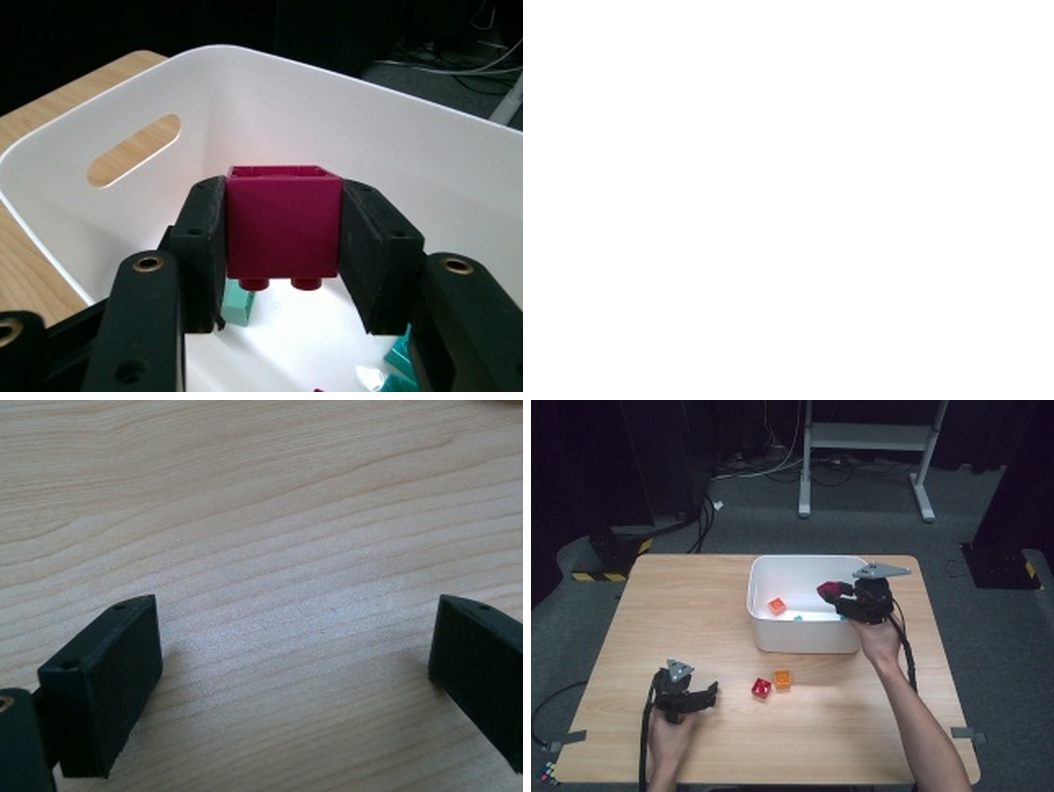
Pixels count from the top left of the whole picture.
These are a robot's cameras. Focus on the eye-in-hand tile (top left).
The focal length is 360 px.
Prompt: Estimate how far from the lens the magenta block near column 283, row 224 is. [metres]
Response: Somewhere near 0.100 m.

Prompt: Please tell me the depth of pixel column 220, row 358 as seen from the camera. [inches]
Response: Pixel column 220, row 358 sits about 9.7 in away.

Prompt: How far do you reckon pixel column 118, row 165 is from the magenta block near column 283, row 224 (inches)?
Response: Roughly 13.8 in in a straight line.

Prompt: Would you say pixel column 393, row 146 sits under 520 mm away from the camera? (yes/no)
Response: yes

